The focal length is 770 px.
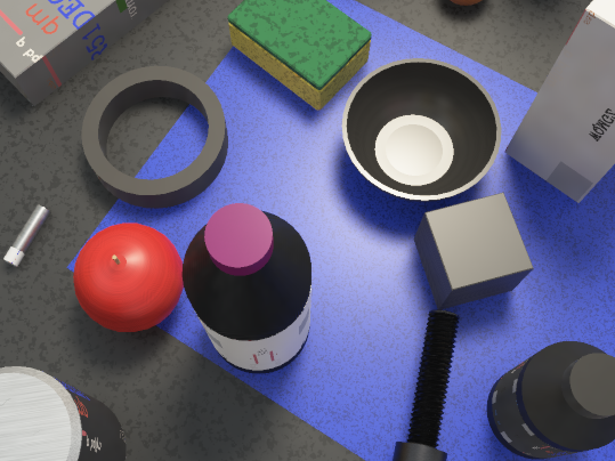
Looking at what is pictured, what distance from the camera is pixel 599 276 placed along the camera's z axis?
0.515 m

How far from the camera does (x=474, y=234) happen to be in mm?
470

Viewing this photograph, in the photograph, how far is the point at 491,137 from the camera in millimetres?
514

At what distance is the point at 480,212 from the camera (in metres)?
0.475

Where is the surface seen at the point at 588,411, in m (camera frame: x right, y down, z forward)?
(0.133, 0.086, 0.370)

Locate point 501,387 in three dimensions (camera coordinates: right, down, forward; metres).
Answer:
(0.114, 0.092, 0.456)

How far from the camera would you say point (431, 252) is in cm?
48.3

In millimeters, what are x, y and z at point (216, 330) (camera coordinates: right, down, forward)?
(-46, 51, 388)

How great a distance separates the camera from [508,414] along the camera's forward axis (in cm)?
43.7

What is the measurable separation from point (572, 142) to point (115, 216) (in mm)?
302

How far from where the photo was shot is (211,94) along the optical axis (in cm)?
53.2

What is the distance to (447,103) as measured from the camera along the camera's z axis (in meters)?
0.541

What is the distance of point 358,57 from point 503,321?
0.677ft

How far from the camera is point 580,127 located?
18.33 inches
